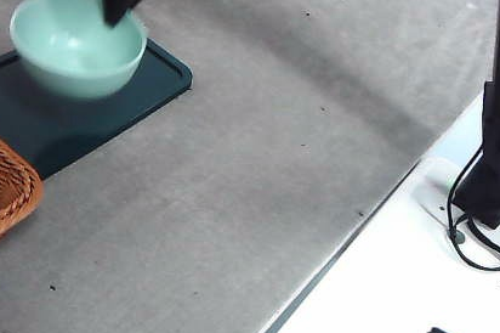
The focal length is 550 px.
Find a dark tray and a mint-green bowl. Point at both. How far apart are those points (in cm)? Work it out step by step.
Dark tray: at (50, 128), depth ≈ 57.3 cm
Mint-green bowl: at (80, 57), depth ≈ 58.7 cm
Difference in the image plane ≈ 8.2 cm
Depth difference = 58.7 - 57.3 = 1.4 cm
Distance = √(difference in the image plane² + depth difference²) = √(8.2² + 1.4²) = 8.3 cm
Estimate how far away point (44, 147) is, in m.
0.556
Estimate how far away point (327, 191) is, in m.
0.599
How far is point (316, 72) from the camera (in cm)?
72.7
